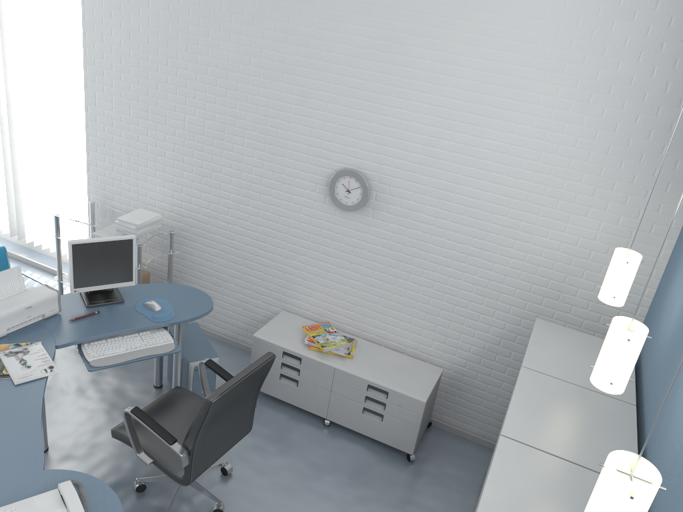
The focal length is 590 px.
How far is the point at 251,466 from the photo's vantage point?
3557mm

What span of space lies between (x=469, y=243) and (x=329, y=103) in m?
1.24

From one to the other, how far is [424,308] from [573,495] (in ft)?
6.20

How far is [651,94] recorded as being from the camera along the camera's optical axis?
3.00 meters

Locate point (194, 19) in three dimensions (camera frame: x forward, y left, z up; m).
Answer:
(3.93, 0.98, 1.57)

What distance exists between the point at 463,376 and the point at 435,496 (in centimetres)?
80

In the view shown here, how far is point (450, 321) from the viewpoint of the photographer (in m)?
3.87

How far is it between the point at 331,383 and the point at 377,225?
1.07 m

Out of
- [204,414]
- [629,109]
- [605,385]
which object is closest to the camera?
[605,385]

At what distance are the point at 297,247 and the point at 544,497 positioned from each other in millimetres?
2499

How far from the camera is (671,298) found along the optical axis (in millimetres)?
2849

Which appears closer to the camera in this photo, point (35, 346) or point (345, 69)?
point (35, 346)

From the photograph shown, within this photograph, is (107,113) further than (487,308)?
Yes

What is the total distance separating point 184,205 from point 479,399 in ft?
8.39

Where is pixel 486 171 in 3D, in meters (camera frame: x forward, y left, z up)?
(3.46, -0.85, 0.49)

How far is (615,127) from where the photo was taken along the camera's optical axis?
3110 millimetres

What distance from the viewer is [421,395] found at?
143 inches

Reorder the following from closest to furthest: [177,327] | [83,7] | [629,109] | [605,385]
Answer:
[605,385], [629,109], [177,327], [83,7]

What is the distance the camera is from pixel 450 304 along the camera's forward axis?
12.6 feet

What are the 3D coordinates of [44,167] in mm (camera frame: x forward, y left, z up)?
(5099, 2562, 768)

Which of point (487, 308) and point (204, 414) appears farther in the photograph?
point (487, 308)

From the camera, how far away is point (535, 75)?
10.5ft

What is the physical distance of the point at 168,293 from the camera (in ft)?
12.4
